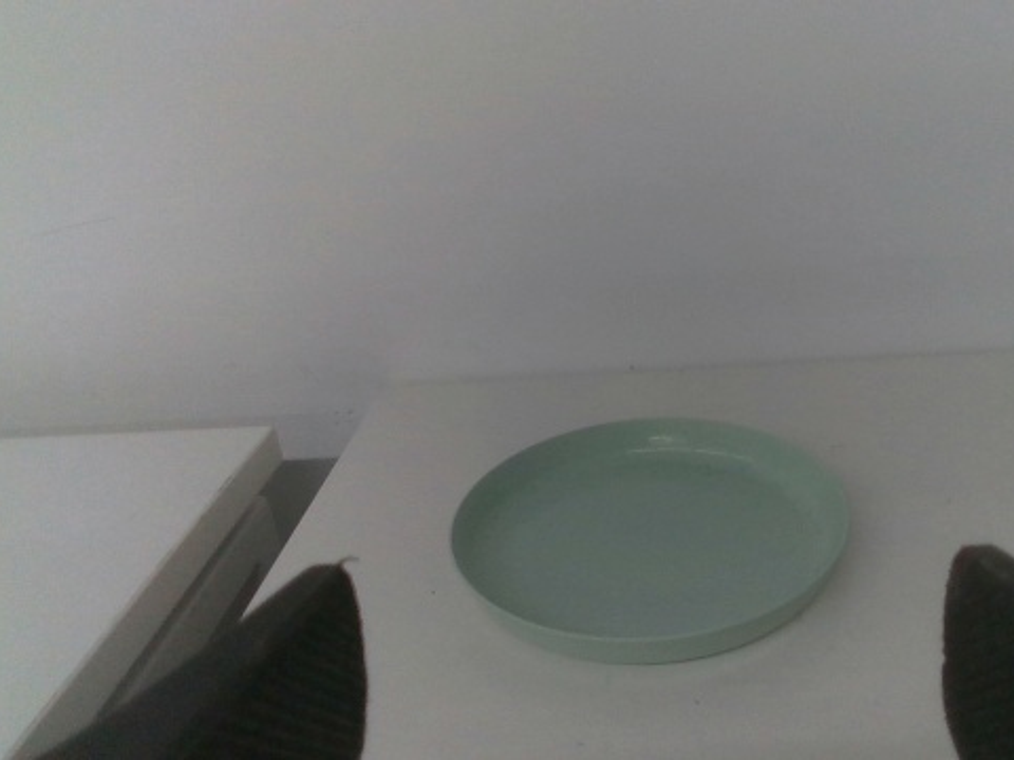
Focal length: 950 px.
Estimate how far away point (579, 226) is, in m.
0.600
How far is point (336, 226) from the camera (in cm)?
60.6
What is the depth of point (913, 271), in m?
0.605
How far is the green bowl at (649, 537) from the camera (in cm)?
43.3
